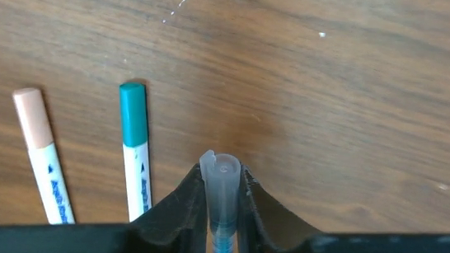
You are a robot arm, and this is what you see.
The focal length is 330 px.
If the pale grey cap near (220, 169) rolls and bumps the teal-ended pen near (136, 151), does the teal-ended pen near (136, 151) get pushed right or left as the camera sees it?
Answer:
left
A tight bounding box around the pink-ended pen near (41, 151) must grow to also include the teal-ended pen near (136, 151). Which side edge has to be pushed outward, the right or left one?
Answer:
right
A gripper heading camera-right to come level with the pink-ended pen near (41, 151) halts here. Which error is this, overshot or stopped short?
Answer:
overshot
